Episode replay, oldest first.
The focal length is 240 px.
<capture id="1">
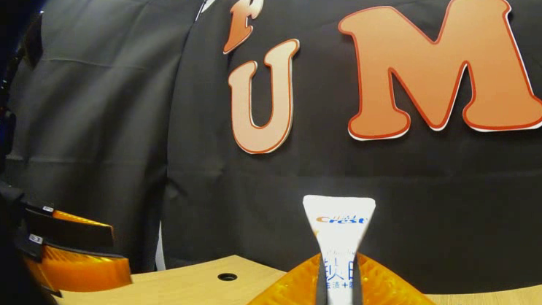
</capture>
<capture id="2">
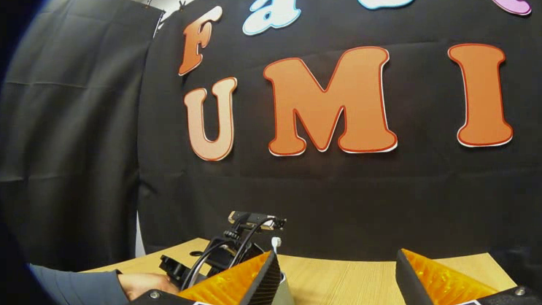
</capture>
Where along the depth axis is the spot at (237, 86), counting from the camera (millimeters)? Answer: About 714 mm.
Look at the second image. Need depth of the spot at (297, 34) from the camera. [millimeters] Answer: About 600 mm.
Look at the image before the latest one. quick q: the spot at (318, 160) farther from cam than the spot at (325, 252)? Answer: Yes.
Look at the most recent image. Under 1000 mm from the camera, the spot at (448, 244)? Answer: Yes.
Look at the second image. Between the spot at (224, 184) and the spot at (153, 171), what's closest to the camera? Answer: The spot at (224, 184).
